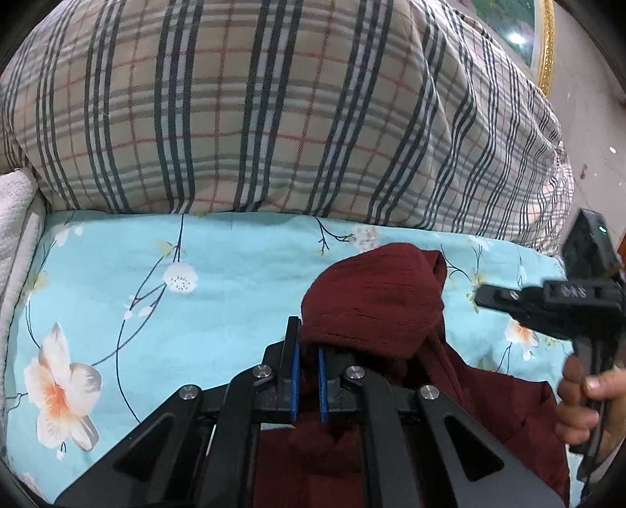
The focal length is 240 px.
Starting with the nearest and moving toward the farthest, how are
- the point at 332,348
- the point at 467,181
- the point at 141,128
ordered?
the point at 332,348
the point at 141,128
the point at 467,181

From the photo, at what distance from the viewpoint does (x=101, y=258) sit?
16.8cm

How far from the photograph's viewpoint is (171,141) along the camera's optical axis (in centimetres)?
16.8

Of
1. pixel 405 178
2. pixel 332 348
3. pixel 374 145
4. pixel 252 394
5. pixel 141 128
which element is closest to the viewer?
pixel 252 394

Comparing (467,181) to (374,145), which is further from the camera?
(467,181)

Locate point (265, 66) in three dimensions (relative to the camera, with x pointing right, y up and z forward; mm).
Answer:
(-34, 155, 142)

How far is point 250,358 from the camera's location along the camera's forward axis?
17.3 centimetres

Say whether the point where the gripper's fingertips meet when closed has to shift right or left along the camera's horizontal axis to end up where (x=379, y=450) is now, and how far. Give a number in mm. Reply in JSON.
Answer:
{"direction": "right", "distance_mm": 19}

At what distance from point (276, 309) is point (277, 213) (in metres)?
0.100

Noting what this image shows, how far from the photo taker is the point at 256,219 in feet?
0.772

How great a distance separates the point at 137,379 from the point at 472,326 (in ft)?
1.177

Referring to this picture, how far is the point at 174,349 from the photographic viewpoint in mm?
158

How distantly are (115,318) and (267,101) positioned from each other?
0.220m

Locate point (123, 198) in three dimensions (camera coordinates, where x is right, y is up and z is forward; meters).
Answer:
(-0.192, 0.067, 0.190)

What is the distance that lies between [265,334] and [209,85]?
0.687 ft

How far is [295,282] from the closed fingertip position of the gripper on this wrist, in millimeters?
94

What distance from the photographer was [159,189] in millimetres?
202

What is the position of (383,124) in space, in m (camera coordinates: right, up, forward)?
(0.072, 0.133, 0.196)

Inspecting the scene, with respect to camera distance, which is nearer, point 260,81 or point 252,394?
point 252,394

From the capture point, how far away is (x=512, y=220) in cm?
35.9

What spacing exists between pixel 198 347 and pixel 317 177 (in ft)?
0.612

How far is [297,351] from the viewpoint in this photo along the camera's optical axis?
95 millimetres

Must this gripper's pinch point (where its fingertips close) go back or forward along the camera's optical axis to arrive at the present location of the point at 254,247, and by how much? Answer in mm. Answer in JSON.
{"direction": "forward", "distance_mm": 93}

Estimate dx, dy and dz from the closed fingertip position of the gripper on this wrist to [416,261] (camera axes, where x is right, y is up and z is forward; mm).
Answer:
(66, 36, 6)

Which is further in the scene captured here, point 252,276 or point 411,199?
point 411,199

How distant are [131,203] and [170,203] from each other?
0.046 m

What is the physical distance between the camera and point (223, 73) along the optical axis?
0.138m
